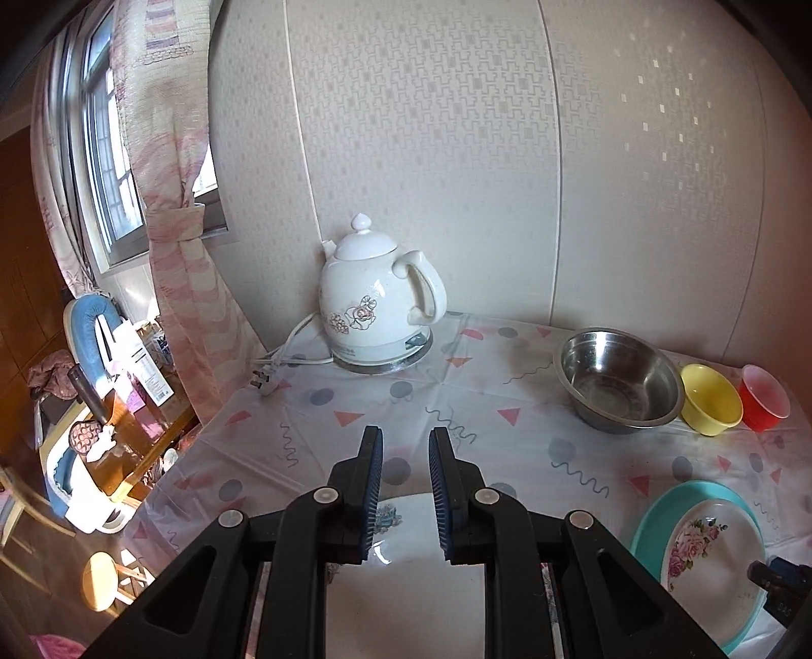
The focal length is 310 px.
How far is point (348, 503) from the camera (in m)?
0.076
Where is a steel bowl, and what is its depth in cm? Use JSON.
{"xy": [621, 385], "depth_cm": 34.1}
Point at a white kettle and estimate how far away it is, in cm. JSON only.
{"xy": [376, 287], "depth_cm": 36.3}
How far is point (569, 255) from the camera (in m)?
0.401
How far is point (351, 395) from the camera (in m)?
0.387
